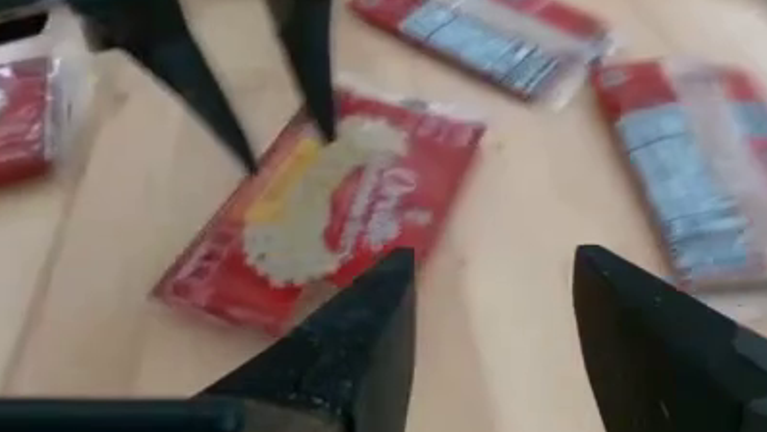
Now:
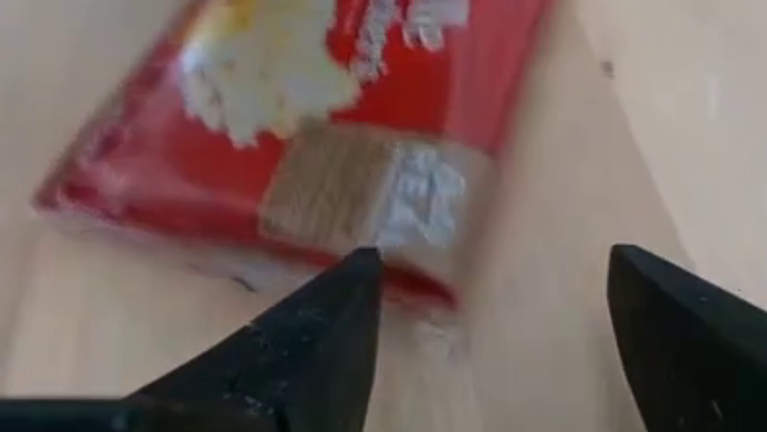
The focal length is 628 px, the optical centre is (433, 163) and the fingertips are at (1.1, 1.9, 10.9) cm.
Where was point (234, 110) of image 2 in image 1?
[271, 265]
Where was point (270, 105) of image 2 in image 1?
[291, 266]
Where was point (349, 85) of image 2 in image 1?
[334, 262]
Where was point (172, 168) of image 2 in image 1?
[235, 291]
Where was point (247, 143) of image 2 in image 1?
[277, 286]
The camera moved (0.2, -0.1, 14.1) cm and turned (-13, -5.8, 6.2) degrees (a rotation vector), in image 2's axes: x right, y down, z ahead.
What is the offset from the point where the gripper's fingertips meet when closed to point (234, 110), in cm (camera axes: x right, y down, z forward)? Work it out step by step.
Same point in image 1: (271, 265)
Lens distortion: small
Corrected for the turn = (271, 265) rotated by (13, 5.8, -6.2) degrees = (343, 134)
Disparity in x = 343 − 234 = 109 px
Pixels from centre = 343 − 433 = -90 px
Depth = (focal length × move right − pixels from centre × move ahead) / disparity = (628 × 0.2 − (-90) × 14.1) / 109 = (125.6 − (-1269)) / 109 = 1394.6 / 109 = 12.8 cm
Right of the camera = (x − centre x) × depth / focal length = (234 − 433) × 12.8 / 628 = -4.1 cm
Down from the camera = (y − centre y) × depth / focal length = (110 − 163) × 12.8 / 628 = -1.1 cm
Offset = (right, down, depth) − fingertips = (-4.1, -1.1, 12.8) − (1.1, 1.9, 10.9) = (-5.2, -3.0, 1.9) cm
Between the fingers? no
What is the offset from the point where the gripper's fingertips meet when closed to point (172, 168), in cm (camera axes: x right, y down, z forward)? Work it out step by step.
Same point in image 1: (235, 291)
Lens distortion: small
Corrected for the turn = (235, 291) rotated by (13, 5.8, -6.2) degrees = (313, 162)
Disparity in x = 313 − 172 = 141 px
Pixels from centre = 313 − 433 = -120 px
Depth = (focal length × move right − pixels from centre × move ahead) / disparity = (628 × 0.2 − (-120) × 14.1) / 141 = (125.6 − (-1692)) / 141 = 1817.6 / 141 = 12.9 cm
Right of the camera = (x − centre x) × depth / focal length = (172 − 433) × 12.9 / 628 = -5.4 cm
Down from the camera = (y − centre y) × depth / focal length = (168 − 163) × 12.9 / 628 = 0.1 cm
Offset = (right, down, depth) − fingertips = (-5.4, 0.1, 12.9) − (1.1, 1.9, 10.9) = (-6.5, -1.8, 2.0) cm
Between the fingers? no
